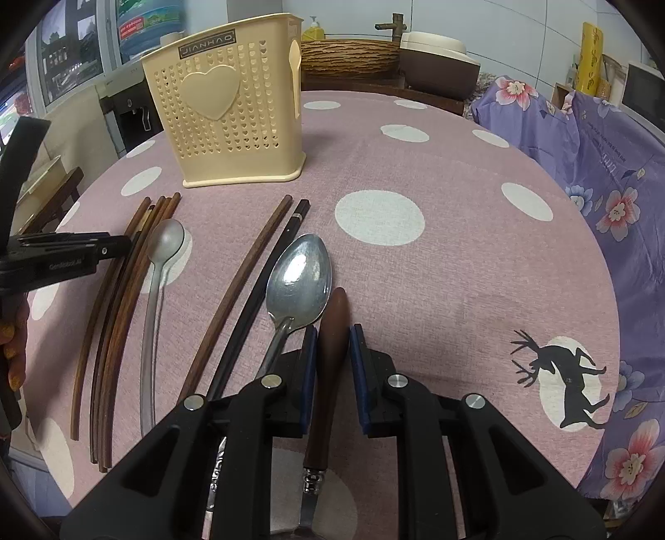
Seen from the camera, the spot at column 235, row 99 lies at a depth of 0.163 m.
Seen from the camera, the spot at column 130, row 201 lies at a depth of 0.231 m.
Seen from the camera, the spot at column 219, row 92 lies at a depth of 0.156 m.
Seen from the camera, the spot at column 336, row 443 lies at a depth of 0.096 m.
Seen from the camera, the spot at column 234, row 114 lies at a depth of 0.175 m.
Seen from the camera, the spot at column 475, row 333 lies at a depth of 0.128 m.
